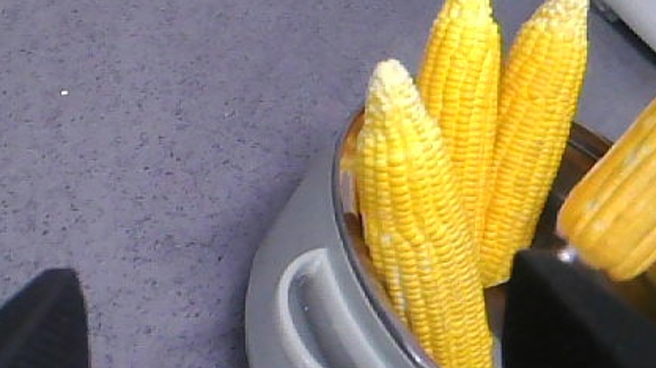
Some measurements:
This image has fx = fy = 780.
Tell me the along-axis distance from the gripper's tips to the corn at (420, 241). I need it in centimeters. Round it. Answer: 18 centimeters
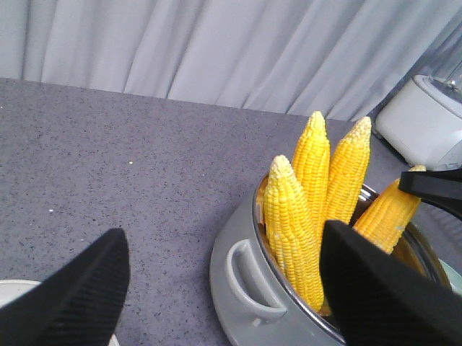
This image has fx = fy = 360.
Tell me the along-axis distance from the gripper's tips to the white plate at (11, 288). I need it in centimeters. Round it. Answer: 16 centimeters
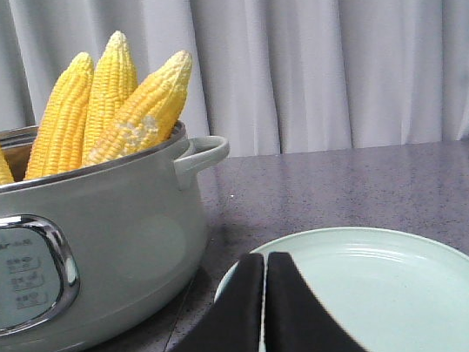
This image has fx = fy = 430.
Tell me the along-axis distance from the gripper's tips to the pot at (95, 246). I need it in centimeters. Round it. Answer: 14 centimeters
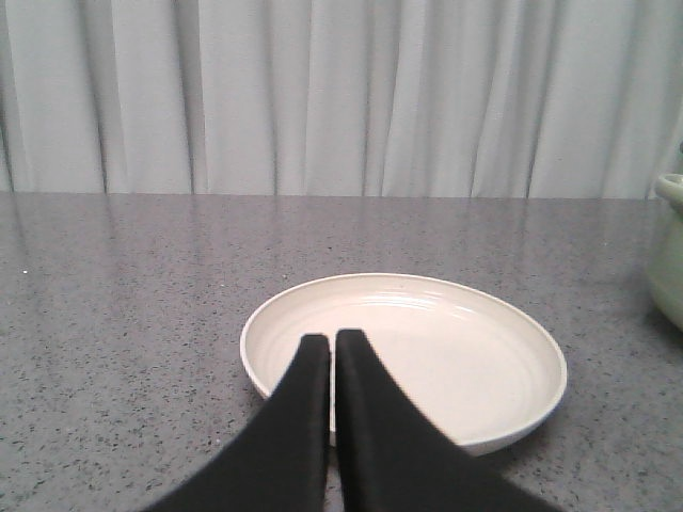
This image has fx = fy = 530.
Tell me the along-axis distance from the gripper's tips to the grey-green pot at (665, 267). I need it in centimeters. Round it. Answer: 24 centimeters
